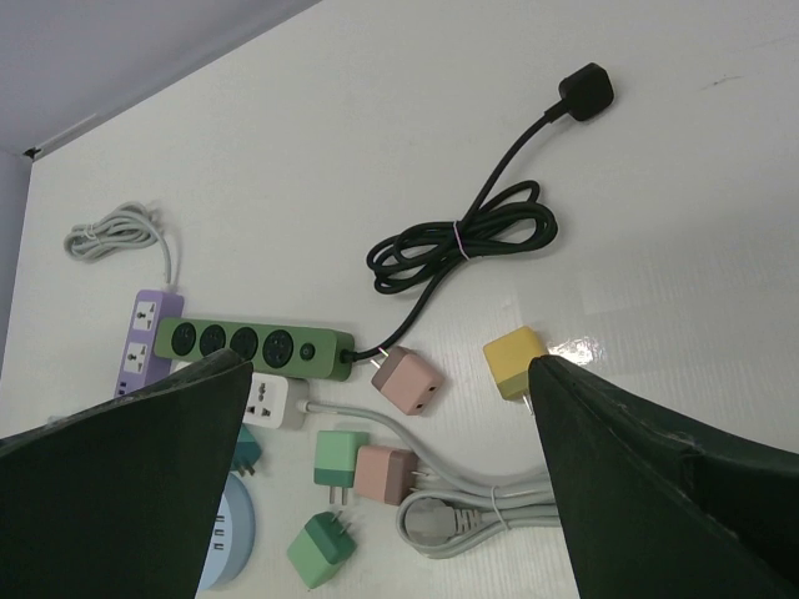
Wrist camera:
1. The teal plug near (320, 549) vs. the yellow plug near (508, 355): which is closer to the gripper fingertips?
The yellow plug
2. Which horizontal direction does the green power strip take toward the yellow plug near (508, 355) in this image, right or left?
Right
3. On the screen, to get to the green power strip, which vertical direction does the teal plug near (320, 549) need to take?
Up
